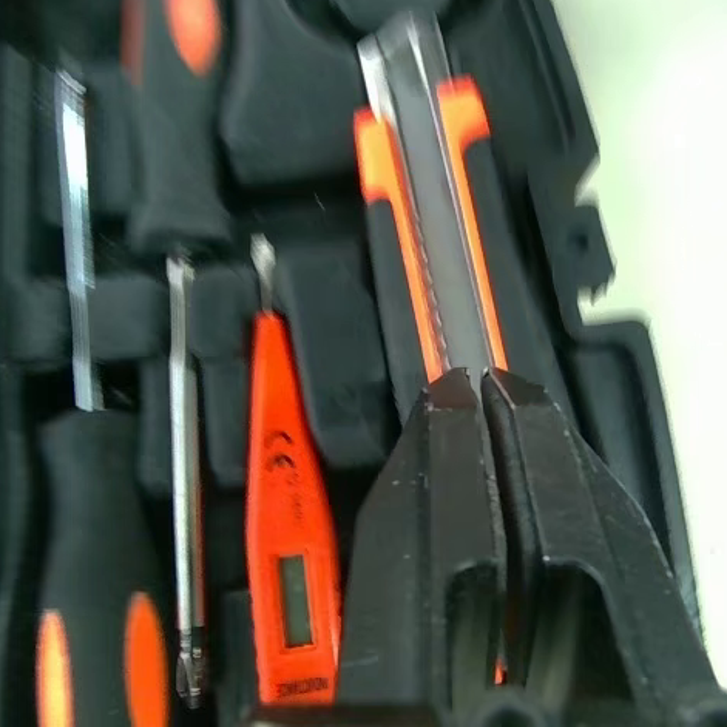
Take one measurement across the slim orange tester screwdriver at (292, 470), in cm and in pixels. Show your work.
Physical span: about 1.6 cm
Edges: (246, 474), (322, 469)
Span in the image = sqrt((322 - 246)^2 + (474 - 469)^2) = 76 px
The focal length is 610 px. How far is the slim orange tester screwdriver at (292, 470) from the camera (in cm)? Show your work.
Distance = focal length * physical span / span in the image = 610 * 1.6 / 76 = 12.8 cm
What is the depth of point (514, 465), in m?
0.070
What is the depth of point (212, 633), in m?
0.127
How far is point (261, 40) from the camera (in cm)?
15.5
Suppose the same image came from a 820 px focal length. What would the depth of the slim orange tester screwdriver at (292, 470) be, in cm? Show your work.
Distance = focal length * physical span / span in the image = 820 * 1.6 / 76 = 17.3 cm
